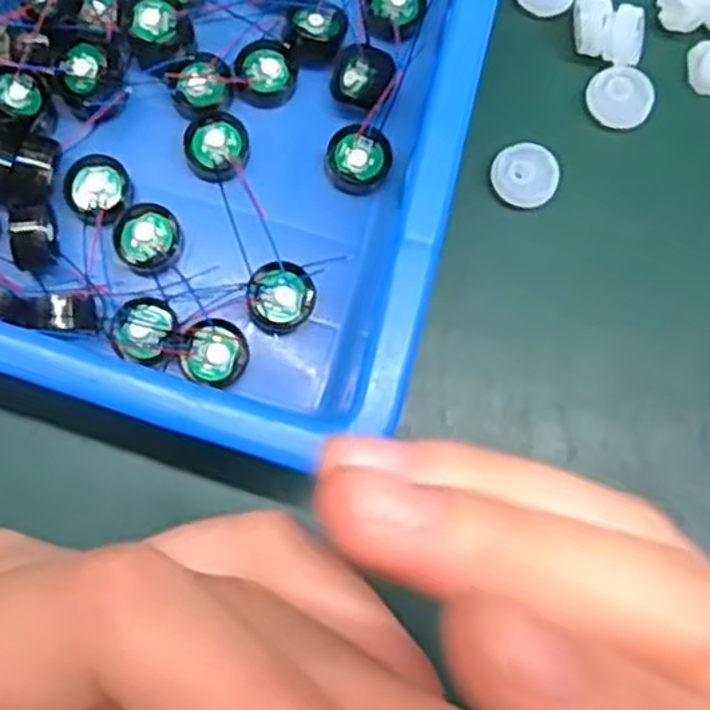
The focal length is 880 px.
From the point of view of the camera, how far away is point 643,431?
29.0cm

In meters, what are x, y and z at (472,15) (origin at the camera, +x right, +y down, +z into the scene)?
(0.033, -0.096, 0.240)

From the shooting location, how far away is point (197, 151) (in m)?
0.276

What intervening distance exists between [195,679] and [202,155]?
0.657 feet

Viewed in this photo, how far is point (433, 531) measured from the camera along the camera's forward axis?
4.37 inches

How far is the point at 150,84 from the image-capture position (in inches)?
11.05

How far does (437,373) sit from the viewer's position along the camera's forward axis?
0.944ft

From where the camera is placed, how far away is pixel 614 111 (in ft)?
0.983

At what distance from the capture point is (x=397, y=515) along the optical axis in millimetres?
110

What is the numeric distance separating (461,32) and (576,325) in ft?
0.341

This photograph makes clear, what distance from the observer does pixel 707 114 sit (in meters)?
0.310

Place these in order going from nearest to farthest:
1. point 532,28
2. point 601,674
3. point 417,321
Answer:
1. point 601,674
2. point 417,321
3. point 532,28

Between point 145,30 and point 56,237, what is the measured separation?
0.239 ft

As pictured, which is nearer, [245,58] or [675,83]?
[245,58]

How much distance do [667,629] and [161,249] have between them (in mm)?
196

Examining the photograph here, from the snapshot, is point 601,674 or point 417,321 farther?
point 417,321

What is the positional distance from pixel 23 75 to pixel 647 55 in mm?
215

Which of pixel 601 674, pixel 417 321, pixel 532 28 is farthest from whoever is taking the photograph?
pixel 532 28

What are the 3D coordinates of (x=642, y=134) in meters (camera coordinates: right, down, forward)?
(0.098, -0.077, 0.305)

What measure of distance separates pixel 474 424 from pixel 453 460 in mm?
148

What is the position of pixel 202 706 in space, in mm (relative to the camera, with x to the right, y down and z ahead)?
(-17, 38, 104)

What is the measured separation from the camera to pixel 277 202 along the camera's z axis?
0.287 meters

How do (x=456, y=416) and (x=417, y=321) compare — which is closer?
(x=417, y=321)
